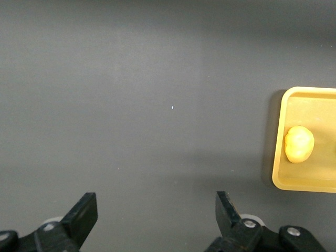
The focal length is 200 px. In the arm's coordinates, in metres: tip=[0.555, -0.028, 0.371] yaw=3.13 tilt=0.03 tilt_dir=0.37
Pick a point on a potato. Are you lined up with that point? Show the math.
Potato: pixel (299, 144)
Where the gripper would land: (169, 137)
Offset right in the picture ≈ 0.307 m
Offset up in the picture ≈ -0.014 m
Picture right, in the arm's axes = (cos(yaw), sin(yaw)) = (cos(3.13), sin(3.13)) = (-1.000, 0.012)
Picture up, in the arm's axes = (-sin(yaw), cos(yaw)) = (-0.012, -1.000)
Move = offset right × picture right + offset up × picture up = 0.307 × (-1.000, 0.012) + (-0.014) × (-0.012, -1.000) = (-0.307, 0.018) m
New position = tip + move = (0.555, -0.028) + (-0.307, 0.018) = (0.248, -0.010) m
Length of the move = √((-0.307)² + 0.018²) = 0.308 m
Lined up (within 0.02 m)? 0.308 ≥ 0.02, so no
